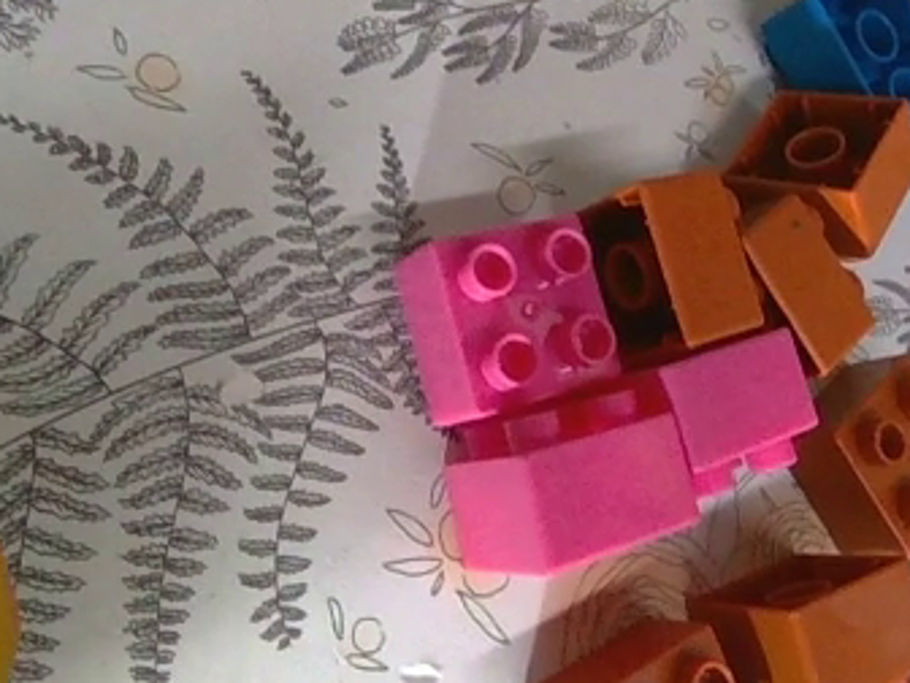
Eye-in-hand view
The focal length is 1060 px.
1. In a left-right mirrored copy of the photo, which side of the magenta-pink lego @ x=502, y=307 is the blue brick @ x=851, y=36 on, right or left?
Left
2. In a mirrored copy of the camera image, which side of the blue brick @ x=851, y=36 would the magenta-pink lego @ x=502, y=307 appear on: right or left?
Right
